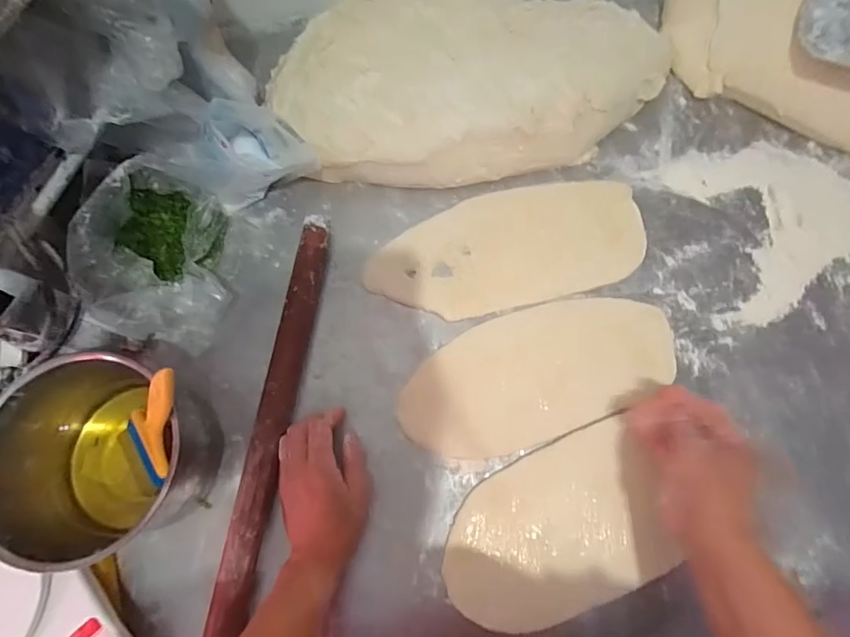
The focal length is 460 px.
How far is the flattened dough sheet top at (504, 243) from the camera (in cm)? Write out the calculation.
Edge pixels: (364, 283), (642, 217)
True span ≈ 31.5 cm
Span in pixels = √((642 − 364)² + (283 − 217)²) = 286 px
Depth = focal length × true span ÷ span in pixels = 460 × 31.5 ÷ 286 = 50.7 cm
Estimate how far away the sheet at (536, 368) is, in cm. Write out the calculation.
Edge pixels: (404, 432), (663, 313)
True span ≈ 29.4 cm
Span in pixels = √((663 − 404)² + (432 − 313)²) = 285 px
Depth = focal length × true span ÷ span in pixels = 460 × 29.4 ÷ 285 = 47.5 cm
